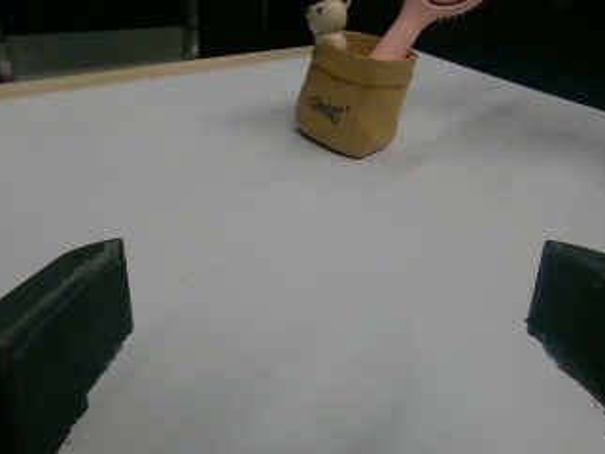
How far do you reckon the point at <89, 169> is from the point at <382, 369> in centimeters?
The 3D distance between the point at <89, 169> and the point at <382, 369> comes to 21.5 centimeters.

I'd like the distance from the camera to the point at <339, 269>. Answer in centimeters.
Measured from the camera, the point at <339, 269> is 22.1 centimeters away.

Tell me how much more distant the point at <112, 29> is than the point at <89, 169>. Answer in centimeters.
In this image, the point at <112, 29> is behind the point at <89, 169> by roughly 132.6 centimeters.

